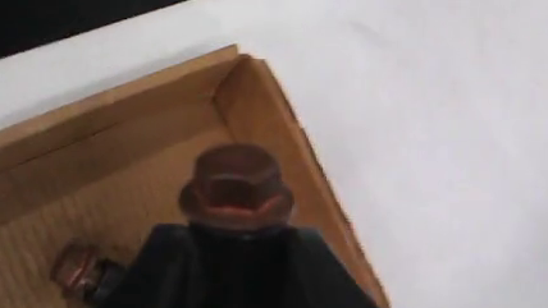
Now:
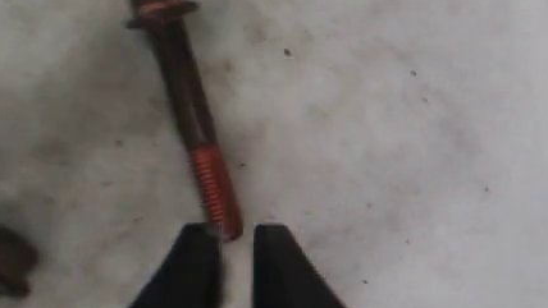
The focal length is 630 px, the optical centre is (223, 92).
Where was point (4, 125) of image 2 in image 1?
out of view
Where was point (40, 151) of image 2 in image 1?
out of view
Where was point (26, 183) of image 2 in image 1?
out of view
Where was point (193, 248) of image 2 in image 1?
on the gripper
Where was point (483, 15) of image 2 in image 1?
out of view
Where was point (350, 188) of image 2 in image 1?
out of view
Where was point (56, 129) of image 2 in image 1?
out of view
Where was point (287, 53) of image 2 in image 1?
out of view
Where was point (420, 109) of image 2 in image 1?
out of view
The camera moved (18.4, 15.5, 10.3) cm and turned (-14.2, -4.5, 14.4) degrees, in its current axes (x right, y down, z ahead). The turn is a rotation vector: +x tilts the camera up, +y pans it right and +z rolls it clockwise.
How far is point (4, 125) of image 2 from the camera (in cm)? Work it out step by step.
In image 1: out of view, so can't triangulate
Depth by eye ≈ 16.6 cm
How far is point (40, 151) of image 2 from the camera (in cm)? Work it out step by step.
In image 1: out of view, so can't triangulate
Depth by eye ≈ 16.8 cm
